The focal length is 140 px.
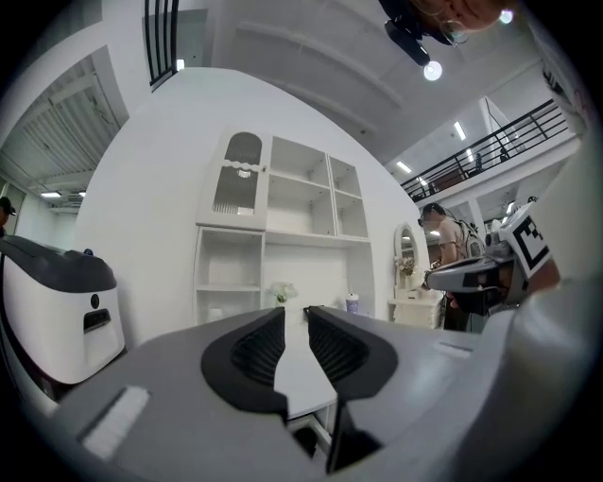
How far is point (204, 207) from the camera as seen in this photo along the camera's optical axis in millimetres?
517

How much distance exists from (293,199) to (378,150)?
5538mm

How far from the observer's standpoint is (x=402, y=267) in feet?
4.087

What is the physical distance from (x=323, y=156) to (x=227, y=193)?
2.434 feet

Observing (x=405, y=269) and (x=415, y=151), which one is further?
(x=415, y=151)

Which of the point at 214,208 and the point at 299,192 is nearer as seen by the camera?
the point at 214,208

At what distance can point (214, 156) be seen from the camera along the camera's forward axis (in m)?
0.576

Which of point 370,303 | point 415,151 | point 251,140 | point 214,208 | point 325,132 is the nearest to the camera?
point 214,208

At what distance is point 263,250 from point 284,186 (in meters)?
0.433

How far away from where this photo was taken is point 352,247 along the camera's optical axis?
1.053 metres

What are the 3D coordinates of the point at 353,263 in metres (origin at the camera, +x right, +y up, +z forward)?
(0.391, -0.167, 1.025)

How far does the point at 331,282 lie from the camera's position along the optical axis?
3.270 ft

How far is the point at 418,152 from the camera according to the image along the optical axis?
12.584ft

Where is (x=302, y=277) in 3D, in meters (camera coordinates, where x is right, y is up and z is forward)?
(0.009, -0.237, 0.911)

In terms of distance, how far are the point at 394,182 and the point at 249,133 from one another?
2178 millimetres

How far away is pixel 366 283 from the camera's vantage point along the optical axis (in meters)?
0.903

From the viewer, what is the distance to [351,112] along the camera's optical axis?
3.541 m

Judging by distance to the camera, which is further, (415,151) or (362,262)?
(415,151)

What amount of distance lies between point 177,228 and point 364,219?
118.4cm

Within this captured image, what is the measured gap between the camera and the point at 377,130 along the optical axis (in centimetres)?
393.8

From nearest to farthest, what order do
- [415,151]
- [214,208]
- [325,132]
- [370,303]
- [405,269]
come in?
[214,208]
[370,303]
[405,269]
[325,132]
[415,151]

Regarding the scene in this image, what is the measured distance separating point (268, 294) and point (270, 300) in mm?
108

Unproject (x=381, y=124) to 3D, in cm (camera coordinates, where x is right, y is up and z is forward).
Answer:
(274.9, 397.5, 366.6)
